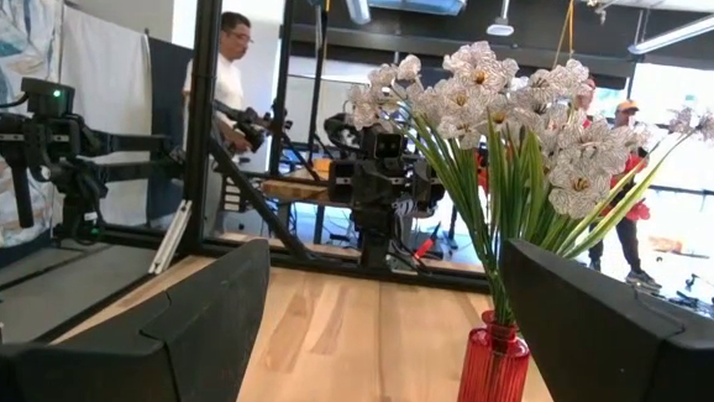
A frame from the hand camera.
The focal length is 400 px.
**From the camera's point of view, is the spot at pixel [476, 297] more than 36 cm away? (Y/N)**
Y

**Compute the depth of the spot at pixel [586, 89] in camera coordinates.**
27.1 cm

**What's the depth of the spot at pixel [336, 254] in this frame?**
85.7 cm

